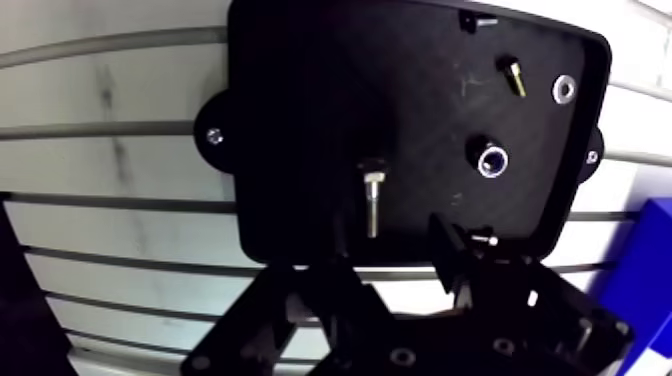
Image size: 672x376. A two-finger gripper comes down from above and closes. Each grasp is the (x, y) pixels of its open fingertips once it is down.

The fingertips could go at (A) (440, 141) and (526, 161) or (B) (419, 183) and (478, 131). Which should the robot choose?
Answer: A

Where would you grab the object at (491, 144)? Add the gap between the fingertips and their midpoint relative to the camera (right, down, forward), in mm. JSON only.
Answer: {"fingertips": [[456, 180], [512, 129]], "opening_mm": 43, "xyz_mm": [90, -20, 198]}

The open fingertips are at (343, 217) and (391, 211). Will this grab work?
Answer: Yes

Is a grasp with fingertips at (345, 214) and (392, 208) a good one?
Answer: Yes

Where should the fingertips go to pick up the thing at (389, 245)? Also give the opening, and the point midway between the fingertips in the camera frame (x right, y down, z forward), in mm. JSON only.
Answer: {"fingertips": [[378, 144], [401, 269]], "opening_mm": 87, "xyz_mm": [40, 12, 216]}

